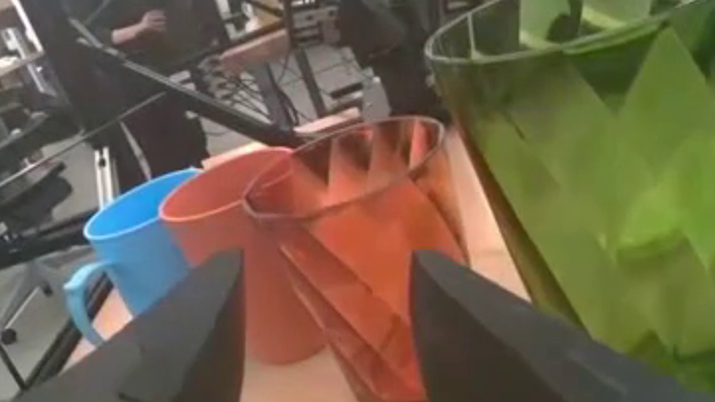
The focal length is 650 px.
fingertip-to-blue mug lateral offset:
Left 0.088m.
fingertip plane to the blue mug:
0.243m.
